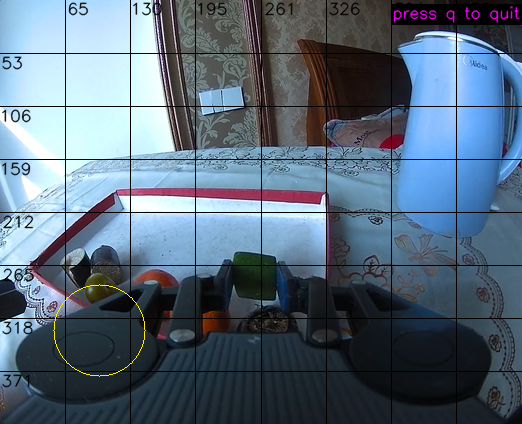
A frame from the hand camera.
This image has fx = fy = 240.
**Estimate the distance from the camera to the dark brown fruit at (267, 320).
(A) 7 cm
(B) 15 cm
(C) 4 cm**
(B)

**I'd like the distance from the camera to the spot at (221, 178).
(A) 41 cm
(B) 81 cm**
(A)

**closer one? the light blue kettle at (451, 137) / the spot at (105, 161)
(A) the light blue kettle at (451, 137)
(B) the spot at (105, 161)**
(A)

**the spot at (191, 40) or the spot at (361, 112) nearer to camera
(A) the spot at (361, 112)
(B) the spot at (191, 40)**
(B)

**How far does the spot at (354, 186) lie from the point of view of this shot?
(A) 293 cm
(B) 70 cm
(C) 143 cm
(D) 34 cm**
(D)

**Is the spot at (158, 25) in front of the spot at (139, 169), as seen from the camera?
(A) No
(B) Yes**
(A)

